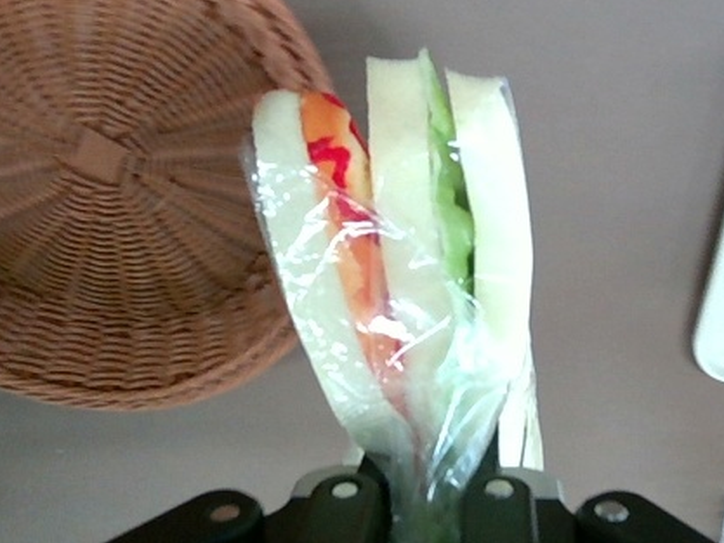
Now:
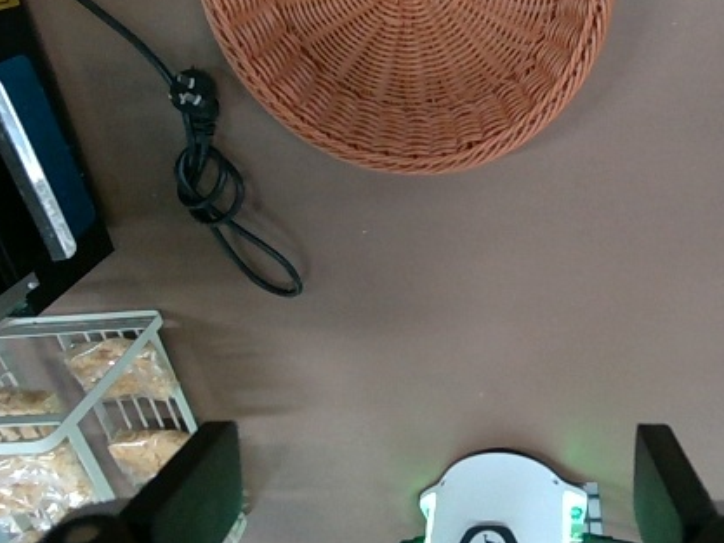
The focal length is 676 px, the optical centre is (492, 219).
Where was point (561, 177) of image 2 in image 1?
[312, 398]
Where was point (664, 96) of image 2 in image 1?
hidden
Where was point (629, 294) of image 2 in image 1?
hidden
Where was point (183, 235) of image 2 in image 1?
out of view
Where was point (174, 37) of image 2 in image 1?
out of view
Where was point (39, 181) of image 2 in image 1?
out of view
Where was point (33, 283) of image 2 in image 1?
out of view
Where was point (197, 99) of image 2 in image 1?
out of view
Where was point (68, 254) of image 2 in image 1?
out of view
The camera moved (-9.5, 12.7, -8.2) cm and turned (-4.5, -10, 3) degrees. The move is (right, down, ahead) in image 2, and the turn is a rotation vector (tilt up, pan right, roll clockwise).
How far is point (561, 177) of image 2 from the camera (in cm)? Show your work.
Match in image 1: (312, 398)
Lens distortion: small
Corrected for the turn = (312, 398) rotated by (4.5, 10, -3) degrees = (444, 344)
Parallax in y = 344 - 177 = 167 px
Pixels from centre = 344 - 219 = 125 px
Depth = (focal length * move down - pixels from centre * move ahead) / parallax = (676 * 12.7 - 125 * (-8.2)) / 167 = (8585.2 - (-1025)) / 167 = 9610.2 / 167 = 57.5 cm
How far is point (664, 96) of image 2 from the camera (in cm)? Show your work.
Match in image 1: hidden, so can't triangulate
Depth by eye: about 53.4 cm
